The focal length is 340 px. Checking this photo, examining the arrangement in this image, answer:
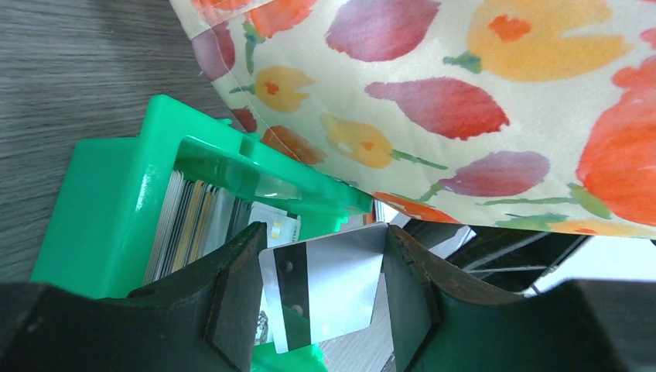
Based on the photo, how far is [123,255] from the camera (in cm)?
8.8

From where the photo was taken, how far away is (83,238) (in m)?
0.117

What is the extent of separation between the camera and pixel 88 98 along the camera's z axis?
14.6 centimetres

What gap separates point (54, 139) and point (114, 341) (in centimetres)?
13.0

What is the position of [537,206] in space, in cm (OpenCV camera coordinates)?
(8.3, 0.7, 13.2)

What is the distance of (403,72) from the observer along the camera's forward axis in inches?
4.08

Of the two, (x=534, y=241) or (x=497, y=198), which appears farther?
(x=534, y=241)

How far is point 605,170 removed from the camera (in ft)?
0.350

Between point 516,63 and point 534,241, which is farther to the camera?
point 534,241

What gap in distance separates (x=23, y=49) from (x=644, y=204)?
229 mm

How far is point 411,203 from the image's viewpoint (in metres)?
0.165

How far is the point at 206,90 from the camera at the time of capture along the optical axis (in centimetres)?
19.5

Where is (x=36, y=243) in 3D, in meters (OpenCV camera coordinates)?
(-0.118, 0.023, 0.134)

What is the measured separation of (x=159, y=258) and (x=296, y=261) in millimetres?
59

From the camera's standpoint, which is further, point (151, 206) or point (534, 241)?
point (534, 241)

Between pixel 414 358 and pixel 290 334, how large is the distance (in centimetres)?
8.1

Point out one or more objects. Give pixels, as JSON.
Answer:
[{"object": "green bin", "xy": [97, 217]}]

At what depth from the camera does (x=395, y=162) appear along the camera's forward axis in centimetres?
13.9
